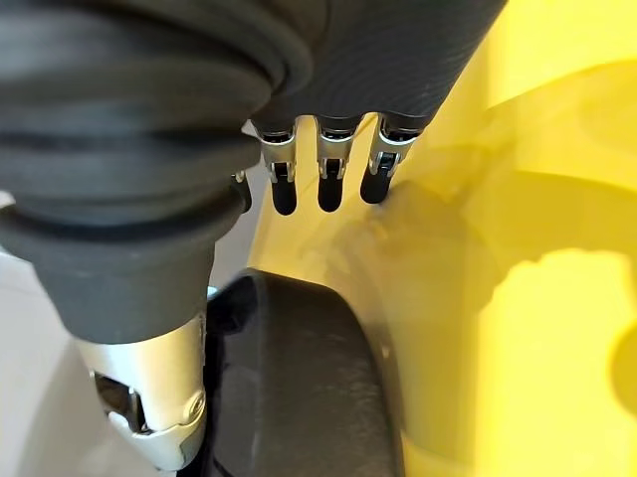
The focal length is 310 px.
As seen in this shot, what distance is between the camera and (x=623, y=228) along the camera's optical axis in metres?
0.081

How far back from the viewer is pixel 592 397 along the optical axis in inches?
3.05

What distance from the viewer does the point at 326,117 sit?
0.105m

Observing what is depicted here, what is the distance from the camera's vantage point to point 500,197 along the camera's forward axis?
10.9cm

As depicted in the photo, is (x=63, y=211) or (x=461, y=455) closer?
(x=63, y=211)

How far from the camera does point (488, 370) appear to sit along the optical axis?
99 mm

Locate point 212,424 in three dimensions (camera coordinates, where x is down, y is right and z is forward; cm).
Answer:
(6.7, -3.6, 12.4)

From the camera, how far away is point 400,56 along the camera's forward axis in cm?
6.8

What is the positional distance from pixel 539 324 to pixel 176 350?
9.9 centimetres

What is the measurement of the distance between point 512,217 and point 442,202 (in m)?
0.029

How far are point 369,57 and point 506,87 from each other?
3.15 inches

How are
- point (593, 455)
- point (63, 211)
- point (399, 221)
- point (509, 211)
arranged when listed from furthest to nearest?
point (399, 221)
point (509, 211)
point (593, 455)
point (63, 211)

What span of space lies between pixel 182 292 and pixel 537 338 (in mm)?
97

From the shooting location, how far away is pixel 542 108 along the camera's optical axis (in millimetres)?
104

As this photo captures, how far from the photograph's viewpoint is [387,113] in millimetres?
95

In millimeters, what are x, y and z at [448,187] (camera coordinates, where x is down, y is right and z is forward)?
(-27, 59, 129)

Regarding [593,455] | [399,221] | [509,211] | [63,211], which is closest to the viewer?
[63,211]

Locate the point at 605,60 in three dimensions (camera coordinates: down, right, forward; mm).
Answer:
(-58, 90, 92)

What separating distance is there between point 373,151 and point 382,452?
0.355ft

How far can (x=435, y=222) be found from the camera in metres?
0.130

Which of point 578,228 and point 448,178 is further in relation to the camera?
point 448,178

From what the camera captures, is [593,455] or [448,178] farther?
[448,178]

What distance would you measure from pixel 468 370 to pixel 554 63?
0.348 ft
